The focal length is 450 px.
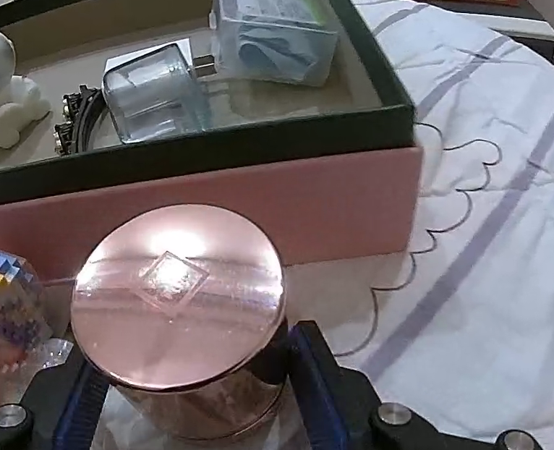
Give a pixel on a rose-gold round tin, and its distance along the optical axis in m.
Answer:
[182, 325], 0.086 m

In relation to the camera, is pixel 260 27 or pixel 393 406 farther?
pixel 260 27

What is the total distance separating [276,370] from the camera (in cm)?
10.2

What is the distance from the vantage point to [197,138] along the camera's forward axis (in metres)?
0.118

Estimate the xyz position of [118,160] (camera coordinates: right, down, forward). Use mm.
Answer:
(-44, -18, 120)

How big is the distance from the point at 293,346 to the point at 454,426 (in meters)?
0.056

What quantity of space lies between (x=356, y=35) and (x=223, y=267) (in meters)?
0.117

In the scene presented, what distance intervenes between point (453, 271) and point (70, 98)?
8.26 inches

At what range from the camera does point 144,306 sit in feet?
0.291

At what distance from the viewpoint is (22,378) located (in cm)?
12.2

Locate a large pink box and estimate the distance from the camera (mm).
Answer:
[349, 206], 138 mm

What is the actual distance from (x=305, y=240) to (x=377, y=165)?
3.7 centimetres

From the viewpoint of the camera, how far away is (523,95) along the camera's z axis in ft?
0.677

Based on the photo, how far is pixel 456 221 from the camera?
161 millimetres

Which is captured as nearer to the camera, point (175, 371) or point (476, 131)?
point (175, 371)

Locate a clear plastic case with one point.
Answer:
[273, 28]

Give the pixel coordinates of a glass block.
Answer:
[153, 97]

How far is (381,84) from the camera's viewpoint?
0.458 feet

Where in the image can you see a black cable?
(81, 122)

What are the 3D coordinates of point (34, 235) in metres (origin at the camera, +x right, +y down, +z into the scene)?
(-0.083, 0.004, 0.137)

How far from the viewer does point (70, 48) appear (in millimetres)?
304
